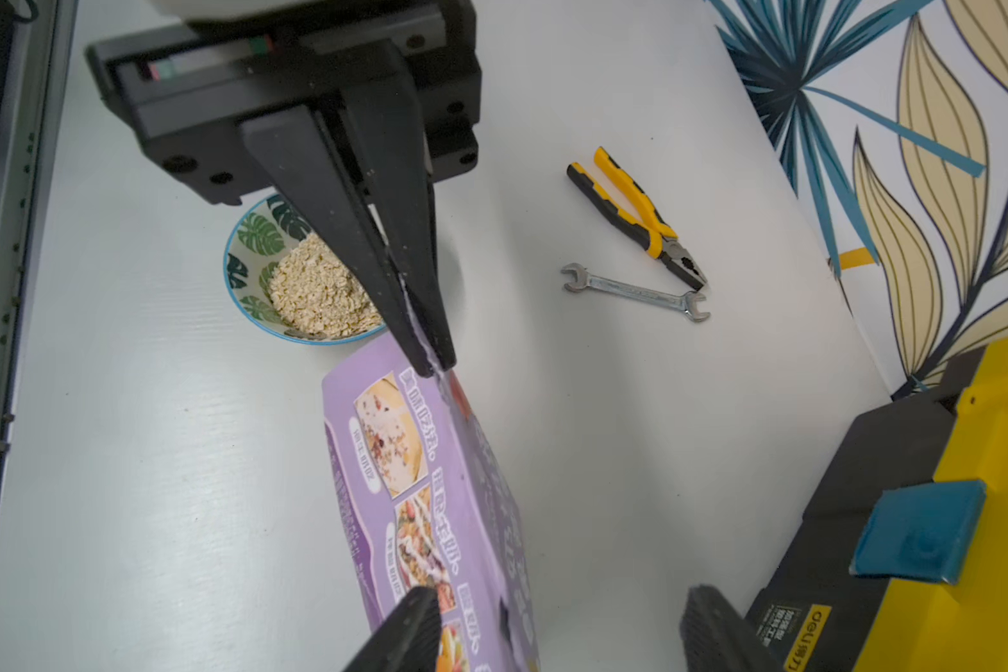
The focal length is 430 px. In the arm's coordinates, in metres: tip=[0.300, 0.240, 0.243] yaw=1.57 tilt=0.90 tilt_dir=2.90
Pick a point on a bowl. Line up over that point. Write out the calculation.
Bowl: pixel (269, 230)
Spot straight below the gripper: (521, 593)
Error right in the image: about -0.161 m
Error up in the image: about 0.208 m
Image right, in the arm's axes = (cos(yaw), sin(yaw)) = (cos(1.57), sin(1.57)) = (0.001, 1.000)
Image up, in the arm's axes = (-sin(yaw), cos(yaw)) = (-1.000, 0.001)
Move = error right * image right + error up * image up = -0.161 * (0.001, 1.000) + 0.208 * (-1.000, 0.001) = (-0.208, -0.161) m
New position = tip + move = (0.300, 0.240) + (-0.208, -0.161) = (0.092, 0.079) m
Length of the move = sqrt((-0.208)^2 + (-0.161)^2) = 0.263 m
Lined up to begin with (within 0.02 m)? 0.263 >= 0.02, so no
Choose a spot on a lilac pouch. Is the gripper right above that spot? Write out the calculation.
Lilac pouch: pixel (428, 505)
Spot straight below the gripper: (521, 593)
Error right in the image: about -0.031 m
Error up in the image: about 0.025 m
Image right, in the arm's axes = (cos(yaw), sin(yaw)) = (cos(1.57), sin(1.57)) = (0.001, 1.000)
Image up, in the arm's axes = (-sin(yaw), cos(yaw)) = (-1.000, 0.001)
Move = error right * image right + error up * image up = -0.031 * (0.001, 1.000) + 0.025 * (-1.000, 0.001) = (-0.025, -0.031) m
New position = tip + move = (0.300, 0.240) + (-0.025, -0.031) = (0.275, 0.209) m
Length of the move = sqrt((-0.025)^2 + (-0.031)^2) = 0.040 m
Lined up (within 0.02 m)? 0.040 >= 0.02, so no
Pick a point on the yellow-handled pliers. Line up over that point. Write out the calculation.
Yellow-handled pliers: pixel (646, 230)
Spot straight below the gripper: (521, 593)
Error right in the image: about 0.146 m
Error up in the image: about 0.288 m
Image right, in the arm's axes = (cos(yaw), sin(yaw)) = (cos(1.57), sin(1.57)) = (0.001, 1.000)
Image up, in the arm's axes = (-sin(yaw), cos(yaw)) = (-1.000, 0.001)
Move = error right * image right + error up * image up = 0.146 * (0.001, 1.000) + 0.288 * (-1.000, 0.001) = (-0.288, 0.146) m
New position = tip + move = (0.300, 0.240) + (-0.288, 0.146) = (0.012, 0.386) m
Length of the move = sqrt((-0.288)^2 + 0.146^2) = 0.323 m
Lined up to begin with (within 0.02 m)? 0.323 >= 0.02, so no
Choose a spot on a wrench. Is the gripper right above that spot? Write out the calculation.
Wrench: pixel (684, 302)
Spot straight below the gripper: (521, 593)
Error right in the image: about 0.188 m
Error up in the image: about 0.225 m
Image right, in the arm's axes = (cos(yaw), sin(yaw)) = (cos(1.57), sin(1.57)) = (0.001, 1.000)
Image up, in the arm's axes = (-sin(yaw), cos(yaw)) = (-1.000, 0.001)
Move = error right * image right + error up * image up = 0.188 * (0.001, 1.000) + 0.225 * (-1.000, 0.001) = (-0.225, 0.188) m
New position = tip + move = (0.300, 0.240) + (-0.225, 0.188) = (0.075, 0.428) m
Length of the move = sqrt((-0.225)^2 + 0.188^2) = 0.293 m
Lined up (within 0.02 m)? 0.293 >= 0.02, so no
